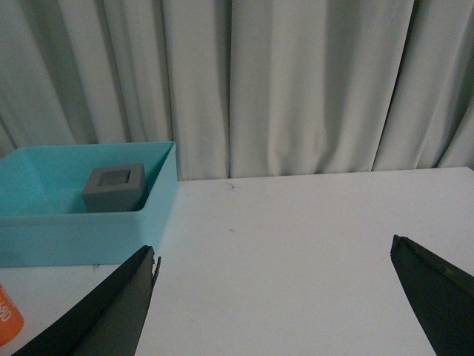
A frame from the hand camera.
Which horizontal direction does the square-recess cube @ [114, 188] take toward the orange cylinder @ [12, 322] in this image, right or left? left
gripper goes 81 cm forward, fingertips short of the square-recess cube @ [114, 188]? no
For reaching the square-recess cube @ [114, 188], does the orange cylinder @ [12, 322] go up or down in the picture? up
